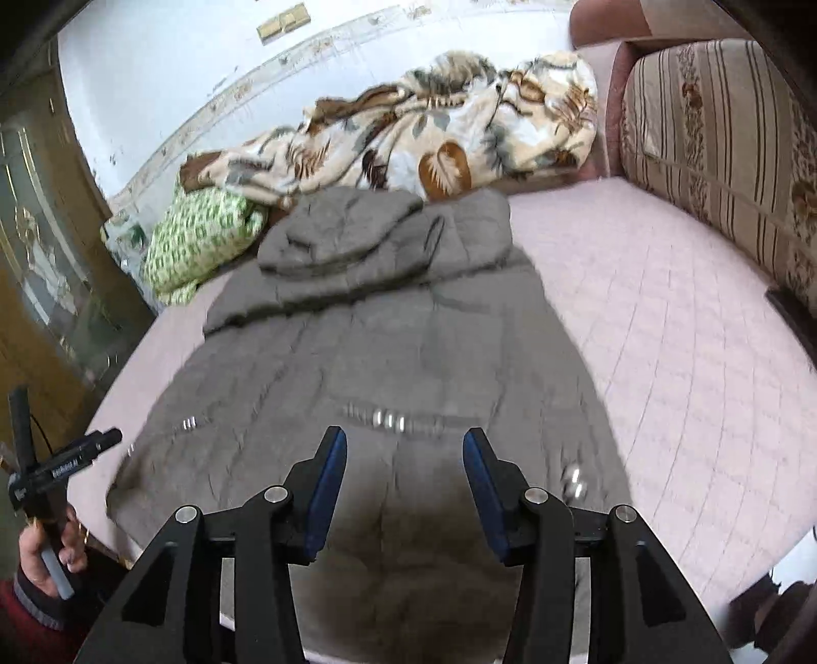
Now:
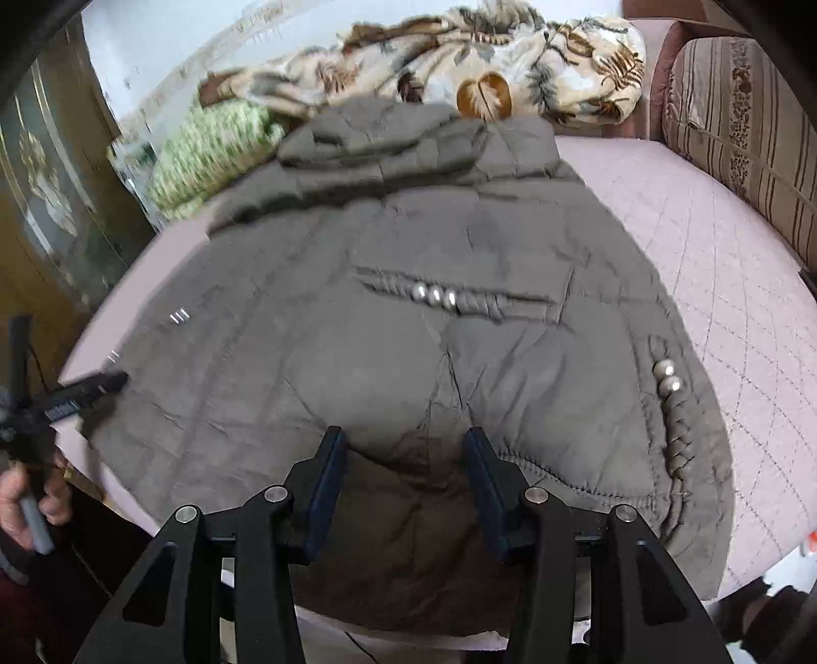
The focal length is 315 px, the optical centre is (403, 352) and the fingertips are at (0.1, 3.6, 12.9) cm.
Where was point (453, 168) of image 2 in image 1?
[410, 274]
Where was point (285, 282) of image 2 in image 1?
[275, 403]
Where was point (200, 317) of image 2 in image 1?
[209, 432]
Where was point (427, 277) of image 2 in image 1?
[383, 403]
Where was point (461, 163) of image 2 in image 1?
[416, 268]
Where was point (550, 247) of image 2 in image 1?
[486, 364]
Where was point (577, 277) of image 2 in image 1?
[507, 393]
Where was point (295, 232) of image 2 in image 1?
[280, 345]
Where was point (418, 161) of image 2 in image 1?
[378, 271]
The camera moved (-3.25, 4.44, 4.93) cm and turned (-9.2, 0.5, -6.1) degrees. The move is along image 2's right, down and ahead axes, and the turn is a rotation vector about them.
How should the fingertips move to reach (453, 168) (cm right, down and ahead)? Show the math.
Same point in image 1: (410, 274)
Lens distortion: too large to triangulate
Depth ≈ 26.8 cm
Right of the camera ≈ 4.9 cm
Down from the camera ≈ -18.1 cm
Offset = (right, down, depth) - fingertips = (4.9, -18.1, 26.8) - (0.1, 3.6, 12.9) = (4.8, -21.7, 13.9) cm
Would the fingertips close on that exact spot? no
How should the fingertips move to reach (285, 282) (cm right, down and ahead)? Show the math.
Same point in image 1: (275, 403)
Lens distortion: too large to triangulate
Depth ≈ 22.5 cm
Right of the camera ≈ -9.1 cm
Down from the camera ≈ -5.4 cm
Offset = (right, down, depth) - fingertips = (-9.1, -5.4, 22.5) - (0.1, 3.6, 12.9) = (-9.2, -9.0, 9.6) cm
Would the fingertips close on that exact spot? no
